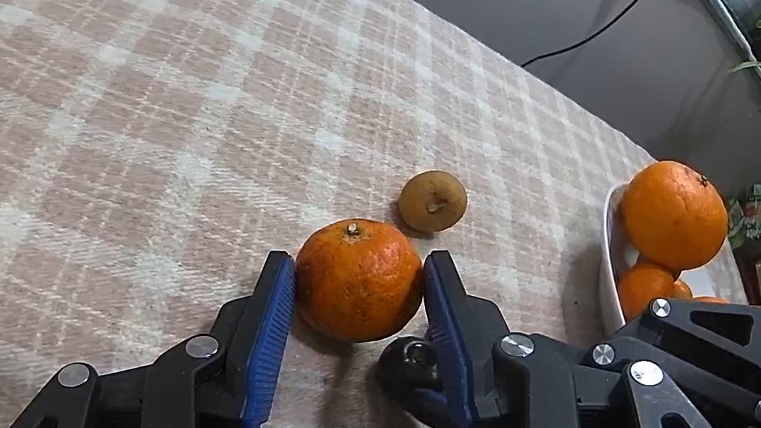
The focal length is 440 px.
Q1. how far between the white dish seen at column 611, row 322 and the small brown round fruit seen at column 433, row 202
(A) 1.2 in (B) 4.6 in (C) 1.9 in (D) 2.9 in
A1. B

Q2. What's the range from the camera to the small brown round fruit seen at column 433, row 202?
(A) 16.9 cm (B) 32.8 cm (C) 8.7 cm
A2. A

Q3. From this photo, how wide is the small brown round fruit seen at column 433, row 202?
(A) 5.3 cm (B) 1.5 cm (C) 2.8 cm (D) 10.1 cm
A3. C

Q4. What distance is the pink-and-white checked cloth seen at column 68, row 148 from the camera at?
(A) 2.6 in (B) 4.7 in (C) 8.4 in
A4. B

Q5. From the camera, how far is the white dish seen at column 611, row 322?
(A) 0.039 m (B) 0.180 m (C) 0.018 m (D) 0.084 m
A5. B

